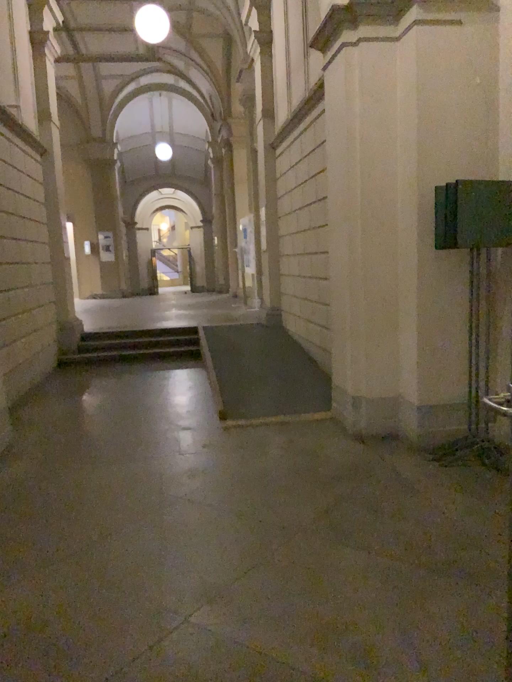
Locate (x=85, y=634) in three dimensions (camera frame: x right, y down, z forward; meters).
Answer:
(-0.64, 1.14, 2.16)

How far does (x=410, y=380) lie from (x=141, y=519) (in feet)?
6.80

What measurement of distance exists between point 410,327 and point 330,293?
756 millimetres

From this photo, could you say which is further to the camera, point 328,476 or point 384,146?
point 384,146

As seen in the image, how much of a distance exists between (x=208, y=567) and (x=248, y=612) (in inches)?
15.1

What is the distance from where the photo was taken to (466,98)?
376 centimetres

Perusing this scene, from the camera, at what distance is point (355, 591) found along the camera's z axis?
2369 millimetres

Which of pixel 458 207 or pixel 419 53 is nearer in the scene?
pixel 458 207

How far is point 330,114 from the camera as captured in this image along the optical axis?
4148 mm

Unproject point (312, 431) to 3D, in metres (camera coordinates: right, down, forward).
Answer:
(0.45, 0.78, 4.53)

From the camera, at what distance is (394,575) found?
247 cm

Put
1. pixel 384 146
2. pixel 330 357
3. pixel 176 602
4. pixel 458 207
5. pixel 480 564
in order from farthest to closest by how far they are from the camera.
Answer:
pixel 330 357 > pixel 384 146 > pixel 458 207 > pixel 480 564 > pixel 176 602

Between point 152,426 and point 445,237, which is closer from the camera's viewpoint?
point 445,237

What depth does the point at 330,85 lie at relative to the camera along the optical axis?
4.13m

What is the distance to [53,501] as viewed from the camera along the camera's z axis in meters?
3.38

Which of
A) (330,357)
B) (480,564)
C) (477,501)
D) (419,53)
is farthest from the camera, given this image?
(330,357)

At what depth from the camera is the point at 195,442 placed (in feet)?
14.3

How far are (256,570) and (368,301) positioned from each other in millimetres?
2313

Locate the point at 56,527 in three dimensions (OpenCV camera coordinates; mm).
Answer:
(-1060, 1035, 3033)

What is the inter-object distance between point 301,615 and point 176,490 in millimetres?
1417

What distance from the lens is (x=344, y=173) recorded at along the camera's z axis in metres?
4.14

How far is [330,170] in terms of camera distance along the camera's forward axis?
4.20m

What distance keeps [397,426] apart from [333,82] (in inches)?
101
